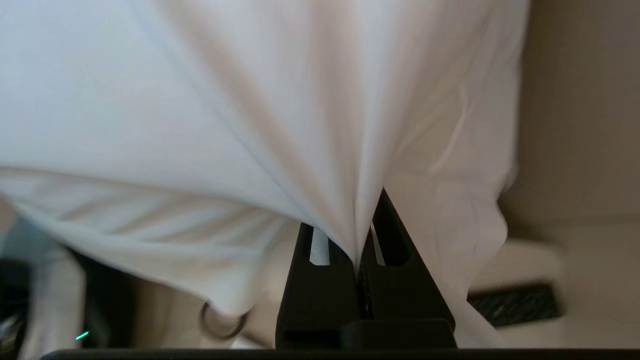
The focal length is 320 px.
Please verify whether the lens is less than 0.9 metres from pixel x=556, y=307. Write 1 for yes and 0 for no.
1
